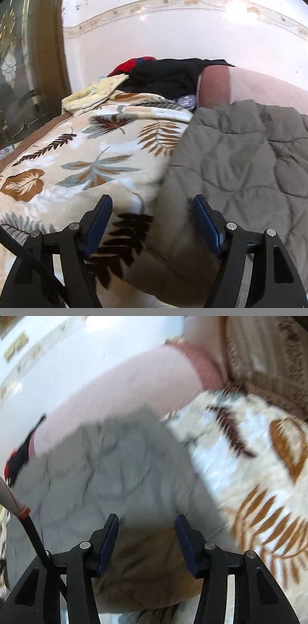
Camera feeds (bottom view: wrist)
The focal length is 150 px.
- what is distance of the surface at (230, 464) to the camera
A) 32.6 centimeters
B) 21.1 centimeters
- B
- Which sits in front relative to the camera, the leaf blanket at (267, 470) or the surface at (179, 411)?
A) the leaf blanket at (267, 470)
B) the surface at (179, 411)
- A
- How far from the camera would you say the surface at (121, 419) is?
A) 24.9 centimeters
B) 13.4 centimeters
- A
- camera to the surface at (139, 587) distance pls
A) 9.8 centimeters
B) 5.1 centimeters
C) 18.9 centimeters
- A
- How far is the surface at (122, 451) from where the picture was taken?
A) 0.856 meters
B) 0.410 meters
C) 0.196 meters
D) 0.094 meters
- C
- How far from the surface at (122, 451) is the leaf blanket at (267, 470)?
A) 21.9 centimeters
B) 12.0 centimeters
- A
